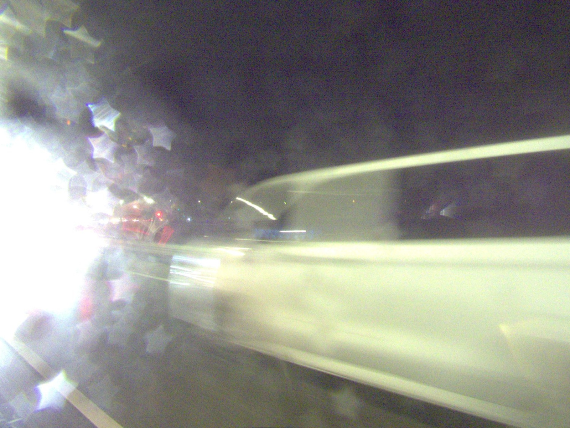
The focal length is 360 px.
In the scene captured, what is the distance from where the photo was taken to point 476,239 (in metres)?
2.25

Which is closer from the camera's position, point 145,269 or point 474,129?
point 474,129

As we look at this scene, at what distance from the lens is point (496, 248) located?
2.18 m

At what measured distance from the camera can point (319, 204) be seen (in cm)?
304

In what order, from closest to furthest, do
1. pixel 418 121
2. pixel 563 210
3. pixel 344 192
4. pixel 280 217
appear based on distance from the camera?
1. pixel 563 210
2. pixel 418 121
3. pixel 344 192
4. pixel 280 217

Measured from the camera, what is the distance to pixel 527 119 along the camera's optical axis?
7.16 ft

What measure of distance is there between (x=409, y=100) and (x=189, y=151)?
60.7 inches

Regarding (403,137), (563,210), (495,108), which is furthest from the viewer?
(403,137)

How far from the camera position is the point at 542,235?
80.3 inches

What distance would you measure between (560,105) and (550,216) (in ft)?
1.95

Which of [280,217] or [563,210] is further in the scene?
[280,217]

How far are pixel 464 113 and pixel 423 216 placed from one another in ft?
2.54

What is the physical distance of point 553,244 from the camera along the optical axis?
2030mm

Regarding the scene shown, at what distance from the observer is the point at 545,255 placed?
202 cm

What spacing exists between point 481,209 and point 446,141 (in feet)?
1.68

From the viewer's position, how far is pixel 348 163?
299 centimetres

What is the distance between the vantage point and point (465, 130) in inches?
93.6

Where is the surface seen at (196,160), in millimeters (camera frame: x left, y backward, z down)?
(643, -2551, -376)

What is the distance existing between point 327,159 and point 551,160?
144 centimetres

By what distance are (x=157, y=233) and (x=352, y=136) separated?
15.0m

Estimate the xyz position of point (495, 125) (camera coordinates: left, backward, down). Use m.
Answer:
(-1.27, -2.22, -0.52)

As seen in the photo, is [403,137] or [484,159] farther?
[403,137]

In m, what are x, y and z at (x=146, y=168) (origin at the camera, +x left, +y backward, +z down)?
(1.06, -2.68, -0.34)
